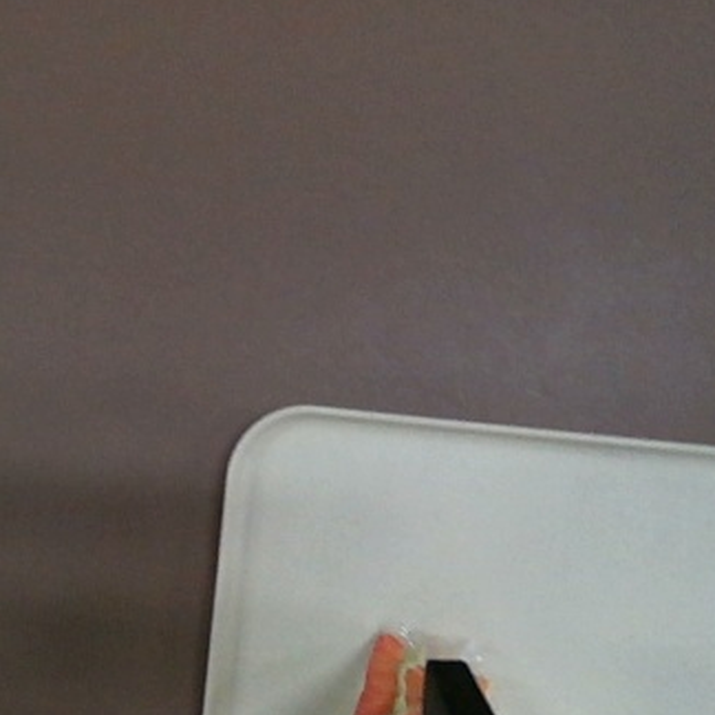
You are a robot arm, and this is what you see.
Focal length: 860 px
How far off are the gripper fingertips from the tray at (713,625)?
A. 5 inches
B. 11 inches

B. 11 inches

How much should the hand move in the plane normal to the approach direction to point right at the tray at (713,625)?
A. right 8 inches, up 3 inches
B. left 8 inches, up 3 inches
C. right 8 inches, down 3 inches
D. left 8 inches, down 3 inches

C. right 8 inches, down 3 inches

